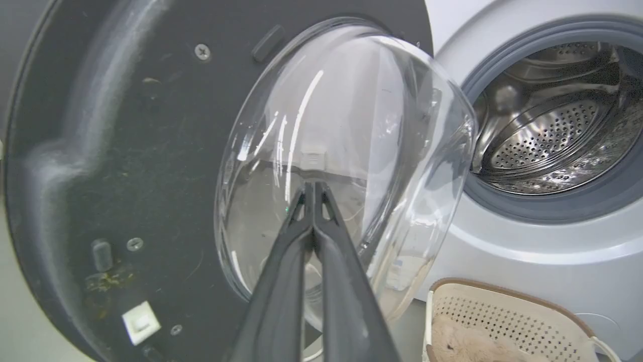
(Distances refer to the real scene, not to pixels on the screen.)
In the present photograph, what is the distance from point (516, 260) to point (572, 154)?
382mm

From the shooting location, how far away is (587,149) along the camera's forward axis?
1.928ft

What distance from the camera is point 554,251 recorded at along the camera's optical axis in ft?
1.470

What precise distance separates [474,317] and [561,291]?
176 millimetres

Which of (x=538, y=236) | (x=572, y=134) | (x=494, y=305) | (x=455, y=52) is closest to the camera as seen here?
(x=455, y=52)

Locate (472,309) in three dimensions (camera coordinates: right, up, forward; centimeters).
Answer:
(34.0, -30.0, 53.2)

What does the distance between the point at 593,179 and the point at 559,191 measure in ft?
0.182

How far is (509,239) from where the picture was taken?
476 mm

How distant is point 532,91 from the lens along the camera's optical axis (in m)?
0.636

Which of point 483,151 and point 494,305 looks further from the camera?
point 483,151

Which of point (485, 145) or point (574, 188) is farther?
point (485, 145)

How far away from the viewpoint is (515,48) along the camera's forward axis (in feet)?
1.159

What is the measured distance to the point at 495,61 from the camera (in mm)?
370

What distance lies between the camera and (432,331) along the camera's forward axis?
48.9 centimetres

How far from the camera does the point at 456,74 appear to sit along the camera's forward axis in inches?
15.74

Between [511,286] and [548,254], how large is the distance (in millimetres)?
100

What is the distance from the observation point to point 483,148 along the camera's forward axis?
0.747 meters

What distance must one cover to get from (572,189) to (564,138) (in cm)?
30.3

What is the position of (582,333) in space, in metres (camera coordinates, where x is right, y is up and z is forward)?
(0.491, -0.296, 0.418)

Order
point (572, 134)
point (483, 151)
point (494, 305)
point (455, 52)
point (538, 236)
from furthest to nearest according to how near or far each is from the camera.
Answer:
point (483, 151)
point (572, 134)
point (494, 305)
point (538, 236)
point (455, 52)

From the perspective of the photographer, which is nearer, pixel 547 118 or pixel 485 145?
pixel 547 118

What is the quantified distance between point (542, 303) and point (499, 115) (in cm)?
49.1

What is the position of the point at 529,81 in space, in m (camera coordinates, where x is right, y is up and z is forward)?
(0.550, 0.244, 0.620)
